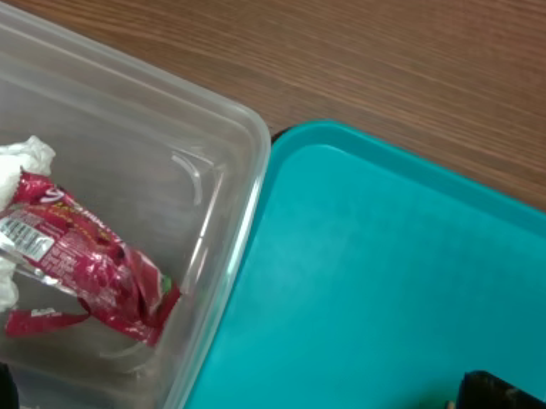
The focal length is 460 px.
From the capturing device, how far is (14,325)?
0.915 feet

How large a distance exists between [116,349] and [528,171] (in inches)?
13.88

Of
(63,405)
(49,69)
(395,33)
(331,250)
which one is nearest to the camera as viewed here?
(63,405)

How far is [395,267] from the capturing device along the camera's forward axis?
14.20 inches

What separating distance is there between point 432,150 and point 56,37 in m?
0.282

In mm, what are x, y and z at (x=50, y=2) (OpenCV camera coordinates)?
(-157, -142, 319)

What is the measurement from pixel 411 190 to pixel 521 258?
4.33 inches

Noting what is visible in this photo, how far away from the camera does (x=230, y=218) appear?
0.242 meters

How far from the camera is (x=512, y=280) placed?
383 millimetres

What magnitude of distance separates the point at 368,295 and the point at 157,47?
0.789ft

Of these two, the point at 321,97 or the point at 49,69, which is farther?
the point at 321,97

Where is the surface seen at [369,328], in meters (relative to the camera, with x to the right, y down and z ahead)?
(0.072, 0.094, 0.352)

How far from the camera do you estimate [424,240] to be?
1.207 feet

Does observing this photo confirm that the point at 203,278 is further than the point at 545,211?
No

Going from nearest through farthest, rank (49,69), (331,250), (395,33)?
(49,69) < (331,250) < (395,33)

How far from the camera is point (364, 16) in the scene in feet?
1.227

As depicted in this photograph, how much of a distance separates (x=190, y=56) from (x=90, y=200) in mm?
127

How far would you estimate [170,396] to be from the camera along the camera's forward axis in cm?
22.7

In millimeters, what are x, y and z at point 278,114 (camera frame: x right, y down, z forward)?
(3, -67, 351)

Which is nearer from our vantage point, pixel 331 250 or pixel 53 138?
pixel 53 138

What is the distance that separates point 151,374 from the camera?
308 mm

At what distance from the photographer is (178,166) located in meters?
0.327

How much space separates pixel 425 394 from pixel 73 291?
271 mm
